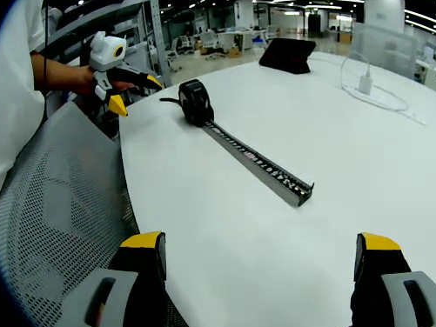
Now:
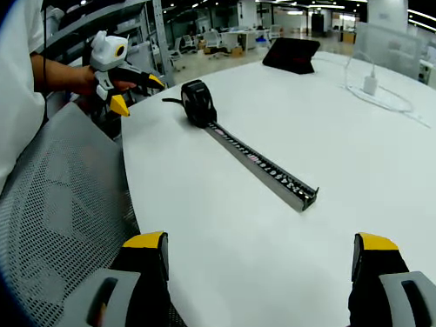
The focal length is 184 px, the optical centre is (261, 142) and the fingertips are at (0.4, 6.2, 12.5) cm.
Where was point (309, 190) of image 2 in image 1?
[304, 186]
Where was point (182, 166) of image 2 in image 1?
[178, 162]
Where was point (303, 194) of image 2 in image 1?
[298, 190]
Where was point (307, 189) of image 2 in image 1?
[303, 185]
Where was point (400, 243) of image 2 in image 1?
[400, 241]
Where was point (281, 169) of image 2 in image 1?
[277, 165]
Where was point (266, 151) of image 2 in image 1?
[263, 149]
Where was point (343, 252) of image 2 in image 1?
[343, 251]
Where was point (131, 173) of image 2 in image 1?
[130, 172]
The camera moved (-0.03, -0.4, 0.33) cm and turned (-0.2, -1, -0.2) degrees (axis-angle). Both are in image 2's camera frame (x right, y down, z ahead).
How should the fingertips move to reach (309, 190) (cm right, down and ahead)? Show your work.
Same point in image 1: (304, 186)
Lens distortion: small
Corrected for the turn = (304, 186) rotated by (0.2, 1, 0.2) degrees = (307, 186)
Disparity in y = 186 - 190 = -4 px, too small to triangulate
Estimated depth ≈ 20.5 cm
Right of the camera ≈ 5.6 cm
Down from the camera ≈ 5.6 cm
Offset = (right, down, depth) - fingertips = (5.6, 5.6, 20.5) - (0.4, 6.2, 12.5) = (5.2, -0.6, 8.0) cm
Is that point where the fingertips would close? no
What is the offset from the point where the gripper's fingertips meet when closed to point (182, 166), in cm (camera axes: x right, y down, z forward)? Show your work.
Same point in image 1: (178, 162)
Lens distortion: small
Corrected for the turn = (178, 162) rotated by (0.2, 1, 0.2) degrees = (182, 161)
Disparity in y = 161 - 166 = -5 px, too small to triangulate
Estimated depth ≈ 26.0 cm
Right of the camera ≈ -12.0 cm
Down from the camera ≈ 3.6 cm
Offset = (right, down, depth) - fingertips = (-12.0, 3.6, 26.0) - (0.4, 6.2, 12.5) = (-12.4, -2.6, 13.5) cm
Is that point where the fingertips would close? no
